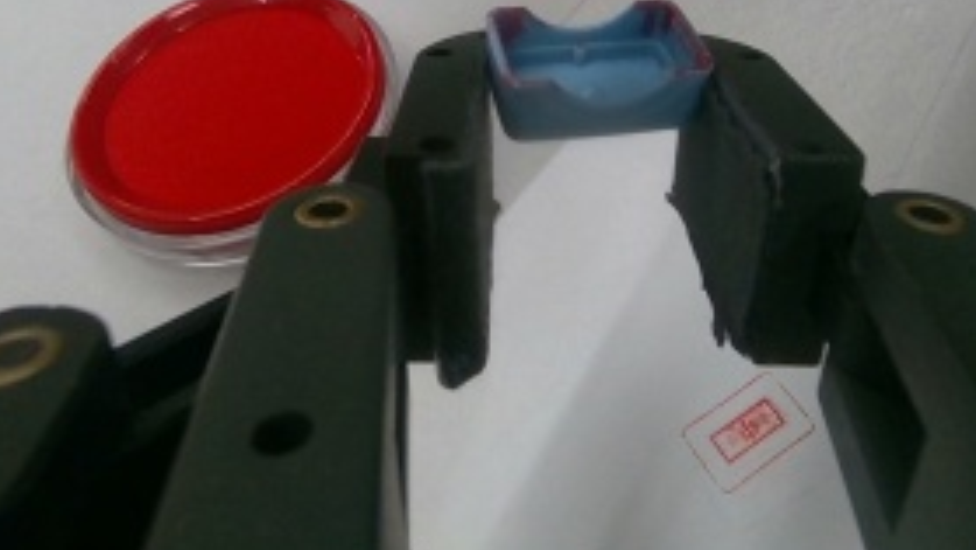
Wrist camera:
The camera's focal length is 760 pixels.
If you measured the stamp seen at [753, 425] with a tape, what would you get along its longest side?
Answer:
2.2 cm
Tell me the distance from the viewpoint to the stamp seen at [753, 425].
Answer:
14.2 cm
